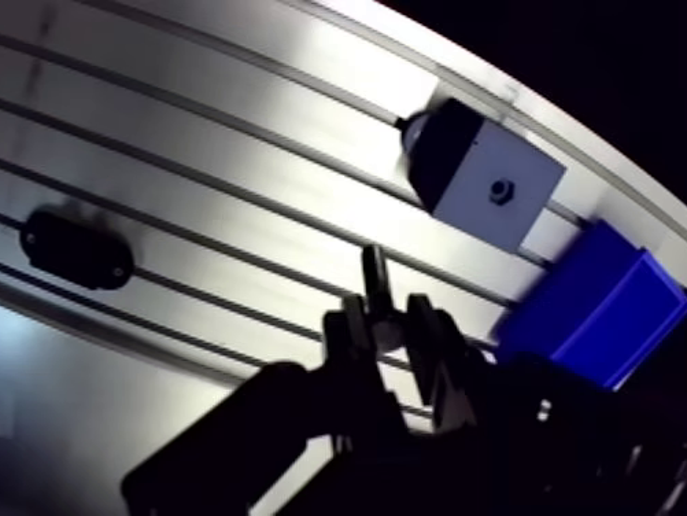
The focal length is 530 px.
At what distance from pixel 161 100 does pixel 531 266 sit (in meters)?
0.343

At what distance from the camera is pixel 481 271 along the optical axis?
17.91 inches

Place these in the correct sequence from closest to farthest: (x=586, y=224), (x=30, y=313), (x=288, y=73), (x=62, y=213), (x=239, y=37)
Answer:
(x=239, y=37), (x=288, y=73), (x=62, y=213), (x=30, y=313), (x=586, y=224)

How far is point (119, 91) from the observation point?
1.136 ft

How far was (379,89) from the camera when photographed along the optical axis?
369 millimetres

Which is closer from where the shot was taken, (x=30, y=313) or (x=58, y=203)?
(x=58, y=203)

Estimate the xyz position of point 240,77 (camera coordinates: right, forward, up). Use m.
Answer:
(-0.071, 0.354, 0.129)

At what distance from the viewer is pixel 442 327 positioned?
0.509 feet

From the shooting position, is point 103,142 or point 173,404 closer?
point 103,142

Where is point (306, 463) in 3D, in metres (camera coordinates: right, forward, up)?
(-0.037, 0.537, -0.221)

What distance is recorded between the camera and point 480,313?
18.83 inches

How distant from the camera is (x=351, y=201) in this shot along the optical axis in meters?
0.411

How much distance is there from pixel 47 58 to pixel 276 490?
0.496 metres

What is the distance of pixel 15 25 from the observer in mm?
307

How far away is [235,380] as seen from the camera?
1.580ft

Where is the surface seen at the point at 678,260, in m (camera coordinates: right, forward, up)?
(0.357, 0.478, -0.001)

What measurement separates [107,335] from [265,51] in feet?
0.937

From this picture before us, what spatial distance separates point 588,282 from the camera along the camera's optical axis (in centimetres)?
41.8

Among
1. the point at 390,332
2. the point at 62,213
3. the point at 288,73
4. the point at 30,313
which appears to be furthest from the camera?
the point at 30,313

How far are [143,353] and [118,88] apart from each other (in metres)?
0.238

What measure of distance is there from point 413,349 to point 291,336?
0.311 m

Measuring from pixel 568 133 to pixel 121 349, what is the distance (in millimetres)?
432

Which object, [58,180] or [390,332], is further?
[58,180]
